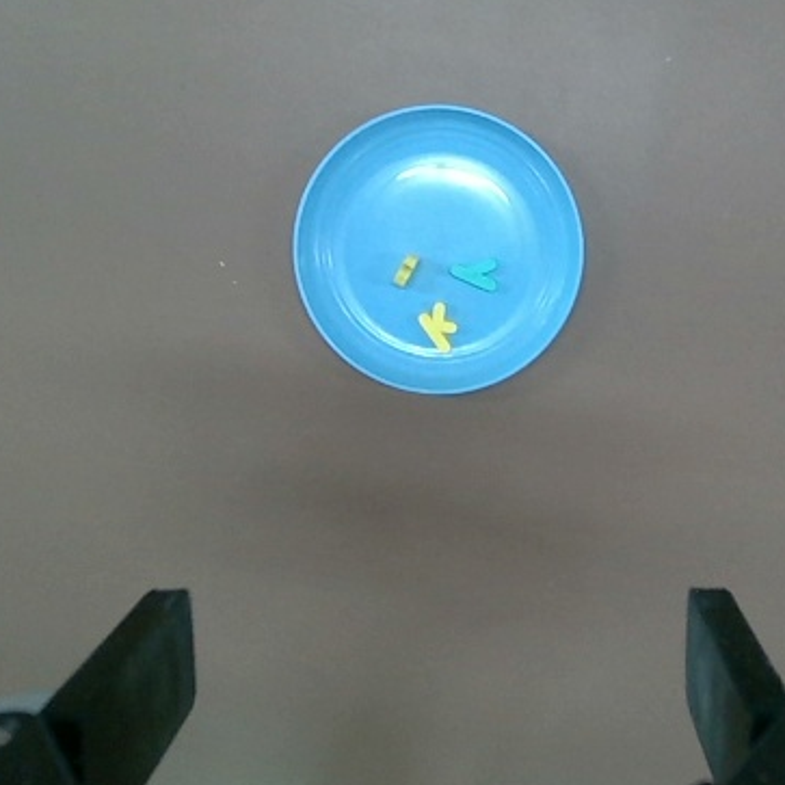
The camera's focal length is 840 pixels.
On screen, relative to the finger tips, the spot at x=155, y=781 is lower.
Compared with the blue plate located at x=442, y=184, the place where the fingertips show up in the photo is lower.
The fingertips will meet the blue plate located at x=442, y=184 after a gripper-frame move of 2.8 cm left, 9.9 cm up and 43.3 cm forward.
